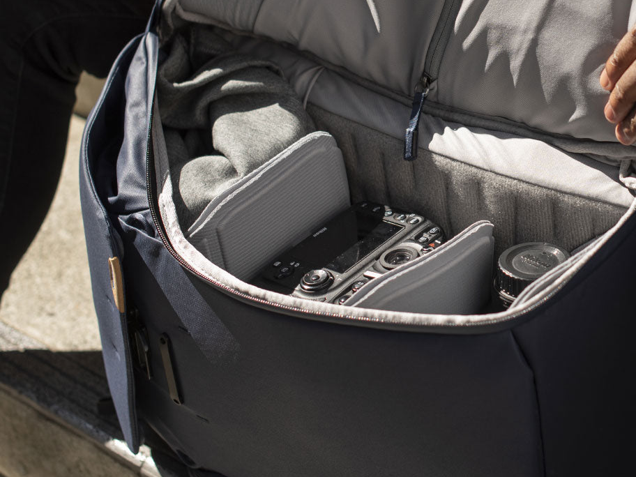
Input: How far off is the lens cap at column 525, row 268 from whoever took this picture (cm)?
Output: Looks like 117.6 cm.
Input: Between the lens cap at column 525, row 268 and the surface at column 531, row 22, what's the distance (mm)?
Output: Around 198 mm.
